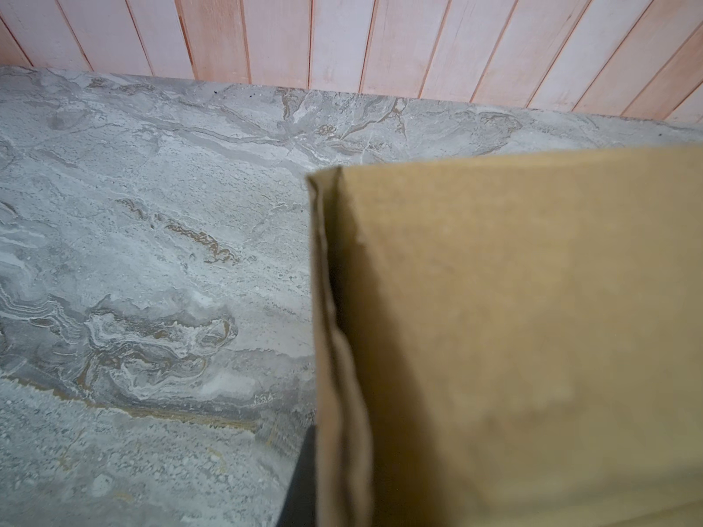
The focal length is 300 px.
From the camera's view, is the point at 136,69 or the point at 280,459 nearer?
the point at 280,459

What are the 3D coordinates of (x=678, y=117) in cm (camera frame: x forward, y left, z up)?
(45.1, -44.4, 18.7)

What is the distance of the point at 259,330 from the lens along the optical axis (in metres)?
0.21

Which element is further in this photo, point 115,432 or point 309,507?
point 115,432

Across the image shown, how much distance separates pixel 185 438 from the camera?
0.17 meters

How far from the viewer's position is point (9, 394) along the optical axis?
6.47 inches

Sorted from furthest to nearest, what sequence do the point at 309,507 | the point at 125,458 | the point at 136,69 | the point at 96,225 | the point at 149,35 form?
the point at 136,69
the point at 149,35
the point at 96,225
the point at 125,458
the point at 309,507

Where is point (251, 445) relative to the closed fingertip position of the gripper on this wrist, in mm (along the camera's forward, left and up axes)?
(83, 53, -51)

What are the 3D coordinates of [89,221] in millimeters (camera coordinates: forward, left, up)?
(231, 220, 33)

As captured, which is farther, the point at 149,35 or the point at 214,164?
the point at 149,35

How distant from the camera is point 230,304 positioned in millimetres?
216

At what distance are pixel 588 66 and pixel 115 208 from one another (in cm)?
53.8

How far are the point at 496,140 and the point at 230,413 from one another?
0.38 meters

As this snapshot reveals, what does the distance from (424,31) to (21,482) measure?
0.48 meters

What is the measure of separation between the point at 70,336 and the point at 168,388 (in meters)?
0.08

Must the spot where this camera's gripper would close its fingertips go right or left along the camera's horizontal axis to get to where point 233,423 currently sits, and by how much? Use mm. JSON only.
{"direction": "left", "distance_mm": 66}

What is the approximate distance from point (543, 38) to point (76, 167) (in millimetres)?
503

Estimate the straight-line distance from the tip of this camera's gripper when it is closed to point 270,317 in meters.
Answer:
0.14

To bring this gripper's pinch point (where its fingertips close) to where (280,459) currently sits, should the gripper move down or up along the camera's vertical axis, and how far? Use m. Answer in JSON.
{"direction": "down", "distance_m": 0.058}

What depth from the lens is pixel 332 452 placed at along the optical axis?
80mm

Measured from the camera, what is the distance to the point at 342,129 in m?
0.34

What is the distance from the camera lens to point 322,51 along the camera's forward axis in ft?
1.13

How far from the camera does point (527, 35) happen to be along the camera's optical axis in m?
0.35

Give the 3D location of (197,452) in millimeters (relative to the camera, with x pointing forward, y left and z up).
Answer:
(168, 93, -107)

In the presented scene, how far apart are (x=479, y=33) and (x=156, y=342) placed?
42.8 cm

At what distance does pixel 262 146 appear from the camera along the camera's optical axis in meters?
0.30

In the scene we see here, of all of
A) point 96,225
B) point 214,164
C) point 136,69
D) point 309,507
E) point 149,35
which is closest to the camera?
point 309,507
